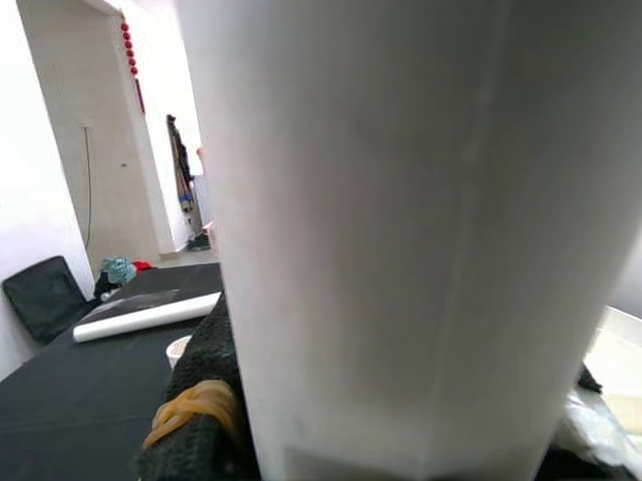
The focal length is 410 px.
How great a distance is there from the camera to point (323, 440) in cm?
5.8

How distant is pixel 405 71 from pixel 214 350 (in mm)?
56

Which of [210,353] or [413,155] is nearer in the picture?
[413,155]

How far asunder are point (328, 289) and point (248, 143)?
0.019 meters

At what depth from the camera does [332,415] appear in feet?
0.184

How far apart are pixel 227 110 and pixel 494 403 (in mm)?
50

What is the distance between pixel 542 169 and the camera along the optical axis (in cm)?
4.2

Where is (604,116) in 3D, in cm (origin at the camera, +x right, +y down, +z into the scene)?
(2.8, -1.2, 4.1)

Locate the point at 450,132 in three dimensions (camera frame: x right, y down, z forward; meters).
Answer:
(0.013, -0.010, 0.040)

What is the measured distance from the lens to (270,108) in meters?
0.042

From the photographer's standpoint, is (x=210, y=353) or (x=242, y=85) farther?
(x=210, y=353)

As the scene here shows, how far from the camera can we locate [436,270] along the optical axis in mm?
46

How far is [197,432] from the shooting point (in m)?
0.061

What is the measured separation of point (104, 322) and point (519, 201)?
28.93 inches

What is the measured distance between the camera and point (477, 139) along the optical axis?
40 mm

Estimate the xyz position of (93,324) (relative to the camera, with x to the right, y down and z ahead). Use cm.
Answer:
(-37.0, 14.3, 65.5)

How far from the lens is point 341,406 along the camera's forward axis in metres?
0.055

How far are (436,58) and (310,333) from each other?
0.112ft

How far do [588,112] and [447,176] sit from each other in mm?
15

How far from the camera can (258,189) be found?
0.154 ft
